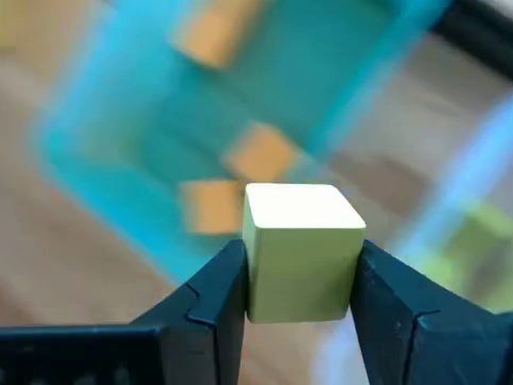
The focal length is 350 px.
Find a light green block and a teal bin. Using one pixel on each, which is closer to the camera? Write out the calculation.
Light green block: at (304, 225), depth ≈ 8.3 cm
Teal bin: at (150, 116), depth ≈ 23.8 cm
Comparison: 8.3 < 23.8
Closer: light green block
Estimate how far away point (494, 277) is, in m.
0.200
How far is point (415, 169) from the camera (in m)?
0.206
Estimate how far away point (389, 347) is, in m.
0.070
